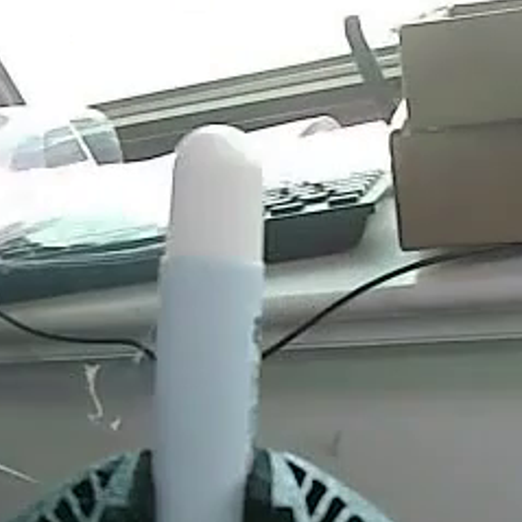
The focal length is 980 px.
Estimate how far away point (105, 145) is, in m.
0.75
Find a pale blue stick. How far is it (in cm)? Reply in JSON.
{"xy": [204, 394], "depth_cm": 13.2}
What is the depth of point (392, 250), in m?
0.45
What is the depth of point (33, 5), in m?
0.91
